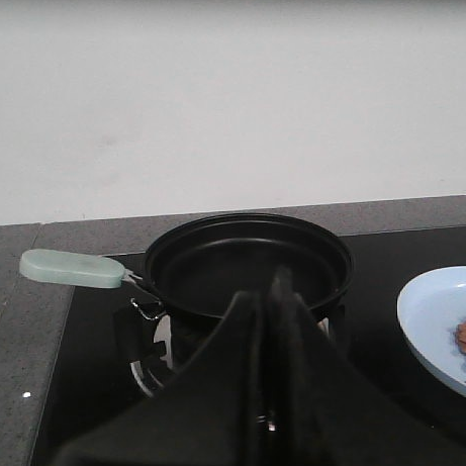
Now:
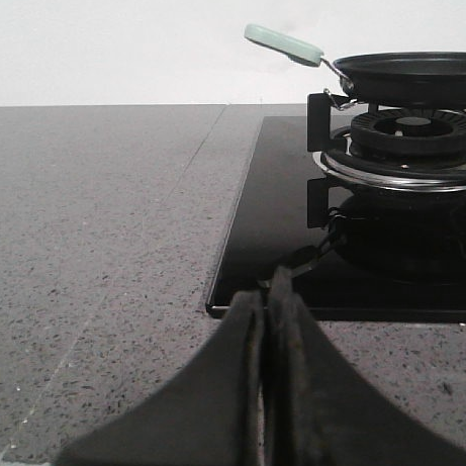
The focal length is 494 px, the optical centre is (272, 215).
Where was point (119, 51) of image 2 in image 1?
out of view
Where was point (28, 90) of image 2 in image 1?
out of view
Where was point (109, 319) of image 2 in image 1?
out of view
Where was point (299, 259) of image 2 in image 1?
out of view
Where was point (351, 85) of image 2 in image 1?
[160, 307]
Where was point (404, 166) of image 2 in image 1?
hidden
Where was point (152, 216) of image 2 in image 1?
out of view
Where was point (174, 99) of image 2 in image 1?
out of view
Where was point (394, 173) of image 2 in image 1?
hidden
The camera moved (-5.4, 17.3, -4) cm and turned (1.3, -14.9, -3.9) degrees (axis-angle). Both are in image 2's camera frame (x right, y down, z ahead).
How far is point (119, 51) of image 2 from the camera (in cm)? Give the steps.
Same point in image 1: out of view, so can't triangulate
Depth by eye ≈ 69.3 cm
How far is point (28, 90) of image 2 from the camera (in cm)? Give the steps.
Same point in image 1: out of view, so can't triangulate
Depth by eye ≈ 72.1 cm
